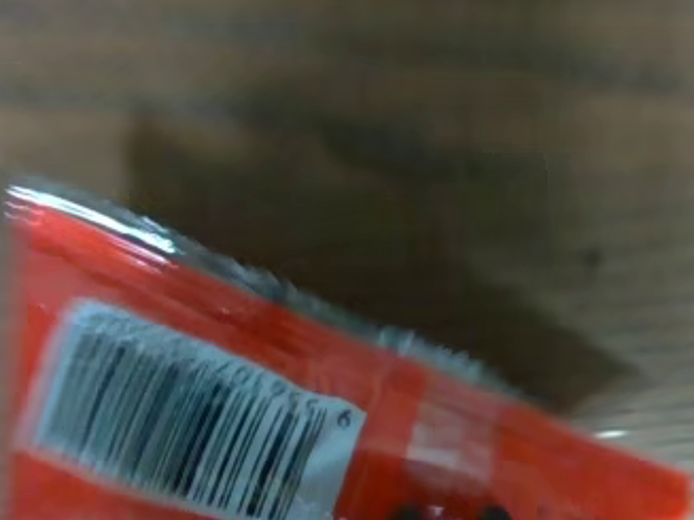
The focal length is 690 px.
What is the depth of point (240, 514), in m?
0.102
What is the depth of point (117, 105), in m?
0.126
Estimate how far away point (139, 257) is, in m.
0.105
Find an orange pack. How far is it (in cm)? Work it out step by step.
Position in the image: (234, 423)
Edge pixels: (6, 431), (685, 486)
Apparent span = √((685 - 6)² + (486 - 431)²) = 681 px
True span ≈ 10.5 cm
Distance = focal length · true span / apparent span = 690 · 10.5 / 681 = 10.6 cm
